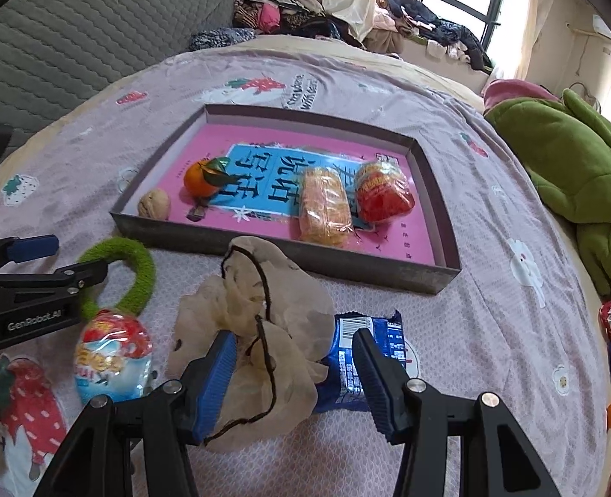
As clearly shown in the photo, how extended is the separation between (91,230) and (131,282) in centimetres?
8.2

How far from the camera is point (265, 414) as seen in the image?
0.312 feet

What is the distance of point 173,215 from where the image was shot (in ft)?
0.72

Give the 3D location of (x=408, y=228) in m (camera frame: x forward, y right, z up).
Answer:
(0.246, 0.102, 0.020)

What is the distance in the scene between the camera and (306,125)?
12.98 inches

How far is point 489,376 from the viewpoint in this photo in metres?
0.15

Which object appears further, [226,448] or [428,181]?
[428,181]

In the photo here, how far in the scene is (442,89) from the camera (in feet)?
2.72

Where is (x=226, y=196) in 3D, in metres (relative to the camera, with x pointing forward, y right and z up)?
(0.243, -0.075, 0.051)

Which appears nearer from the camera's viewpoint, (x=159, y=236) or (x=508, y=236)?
(x=159, y=236)

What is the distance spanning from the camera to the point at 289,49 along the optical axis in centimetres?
85.0

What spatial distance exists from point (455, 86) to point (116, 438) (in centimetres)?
155.3

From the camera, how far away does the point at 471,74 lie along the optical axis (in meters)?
1.83

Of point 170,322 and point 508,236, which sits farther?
point 508,236

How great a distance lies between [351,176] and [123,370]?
0.28 m

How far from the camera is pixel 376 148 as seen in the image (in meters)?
0.33

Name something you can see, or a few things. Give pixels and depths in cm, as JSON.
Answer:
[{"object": "grey tray", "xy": [363, 270], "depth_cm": 19.5}]

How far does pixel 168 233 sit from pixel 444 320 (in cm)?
23.2
